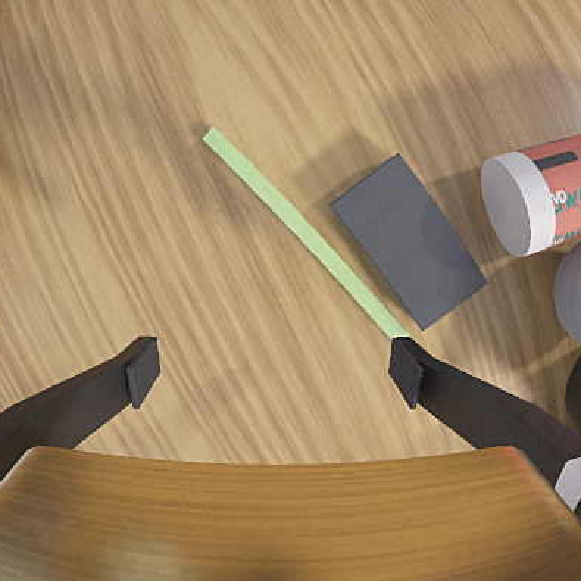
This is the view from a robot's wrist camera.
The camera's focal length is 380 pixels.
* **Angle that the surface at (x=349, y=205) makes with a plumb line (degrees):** 90°
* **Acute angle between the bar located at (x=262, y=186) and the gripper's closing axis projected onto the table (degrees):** 46°
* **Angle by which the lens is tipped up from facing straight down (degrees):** 14°
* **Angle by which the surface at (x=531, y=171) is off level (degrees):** 35°
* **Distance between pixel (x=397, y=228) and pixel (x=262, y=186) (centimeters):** 7.7 cm
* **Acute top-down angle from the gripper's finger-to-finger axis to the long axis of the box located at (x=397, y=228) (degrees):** 51°
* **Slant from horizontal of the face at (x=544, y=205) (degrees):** 3°
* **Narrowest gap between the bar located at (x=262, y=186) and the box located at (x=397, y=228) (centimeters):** 0.8 cm
